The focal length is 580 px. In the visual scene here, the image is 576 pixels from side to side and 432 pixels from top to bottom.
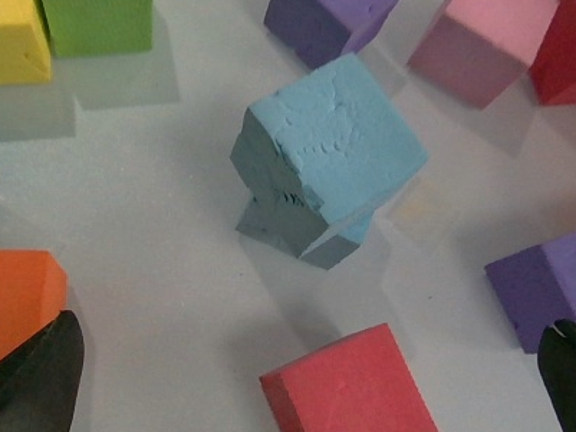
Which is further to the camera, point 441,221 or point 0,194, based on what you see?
point 441,221

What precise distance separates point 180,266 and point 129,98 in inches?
4.44

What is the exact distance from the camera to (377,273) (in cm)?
35.6

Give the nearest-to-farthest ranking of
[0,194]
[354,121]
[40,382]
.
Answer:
[40,382] → [354,121] → [0,194]

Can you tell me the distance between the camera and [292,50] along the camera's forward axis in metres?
0.394

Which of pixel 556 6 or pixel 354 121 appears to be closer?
pixel 354 121

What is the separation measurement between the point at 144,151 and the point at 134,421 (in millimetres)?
156

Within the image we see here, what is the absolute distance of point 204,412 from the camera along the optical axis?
1.009 feet

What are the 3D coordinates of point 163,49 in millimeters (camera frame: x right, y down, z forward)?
(-82, -109, 371)

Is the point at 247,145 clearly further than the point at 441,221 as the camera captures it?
No

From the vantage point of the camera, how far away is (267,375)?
301 millimetres

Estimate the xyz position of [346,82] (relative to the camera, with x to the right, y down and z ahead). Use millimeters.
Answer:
(26, -60, 259)

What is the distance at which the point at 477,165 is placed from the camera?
399 mm

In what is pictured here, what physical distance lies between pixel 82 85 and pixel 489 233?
278 millimetres

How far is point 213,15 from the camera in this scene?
38.9cm

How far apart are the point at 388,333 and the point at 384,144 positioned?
3.66 inches

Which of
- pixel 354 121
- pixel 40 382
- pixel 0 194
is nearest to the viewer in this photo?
pixel 40 382

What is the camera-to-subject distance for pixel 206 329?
12.65 inches

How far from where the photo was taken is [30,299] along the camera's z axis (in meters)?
0.246

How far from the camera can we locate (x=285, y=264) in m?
0.344

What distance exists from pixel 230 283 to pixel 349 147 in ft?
0.408

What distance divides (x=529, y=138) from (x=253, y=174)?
238mm

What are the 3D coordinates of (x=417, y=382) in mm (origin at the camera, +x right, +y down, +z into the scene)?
(75, 97, 339)
